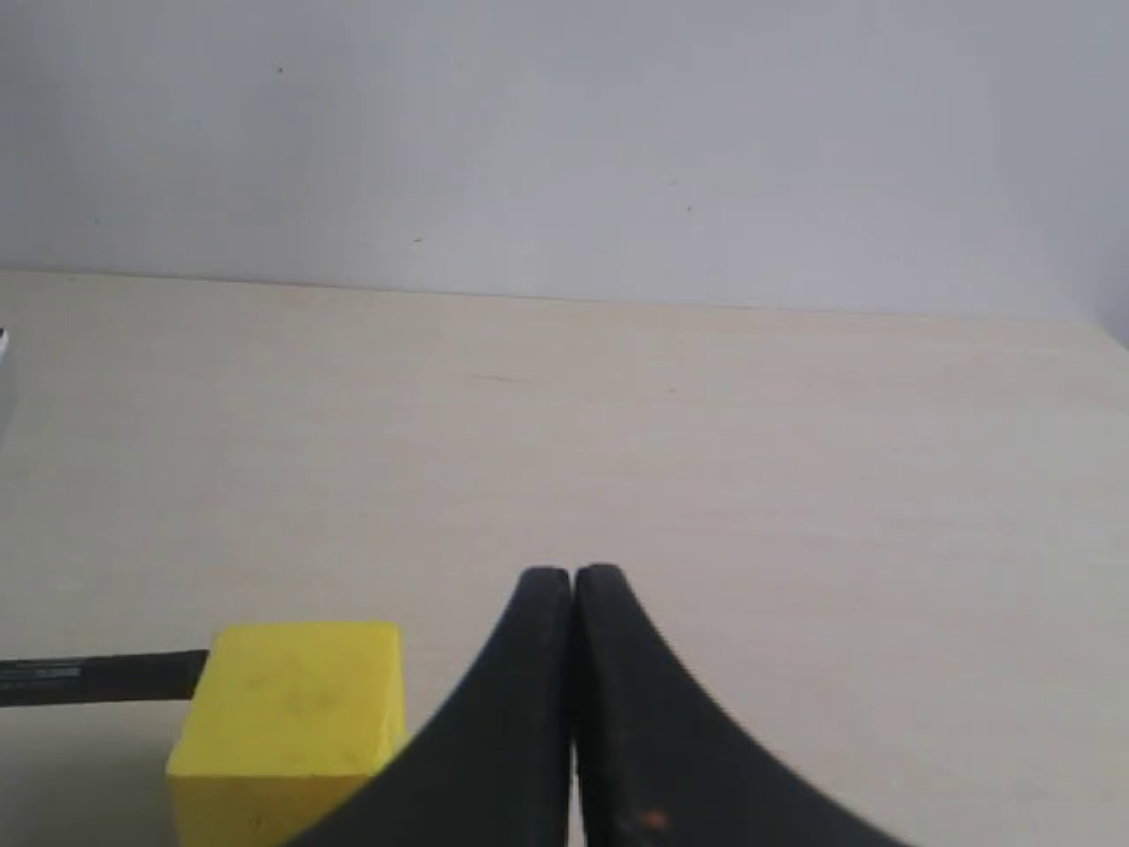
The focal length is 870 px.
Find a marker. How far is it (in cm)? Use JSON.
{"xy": [97, 674], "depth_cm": 25.1}
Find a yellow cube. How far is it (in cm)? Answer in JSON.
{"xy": [291, 715], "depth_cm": 23.2}
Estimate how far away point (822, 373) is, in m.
0.578
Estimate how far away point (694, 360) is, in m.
0.585
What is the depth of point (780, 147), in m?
0.613
